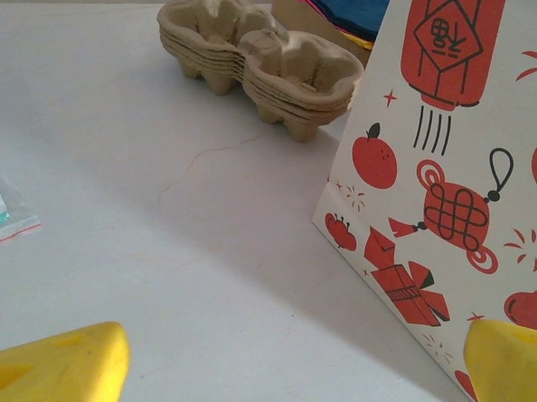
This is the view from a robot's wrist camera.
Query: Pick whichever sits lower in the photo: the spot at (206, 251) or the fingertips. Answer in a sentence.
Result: In the photo, the fingertips appear lower than the spot at (206, 251).
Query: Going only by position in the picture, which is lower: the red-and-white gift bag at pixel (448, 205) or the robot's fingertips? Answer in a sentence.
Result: The robot's fingertips are lower in the picture.
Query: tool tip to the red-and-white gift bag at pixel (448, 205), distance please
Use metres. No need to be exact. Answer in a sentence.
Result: It's 0.13 m.
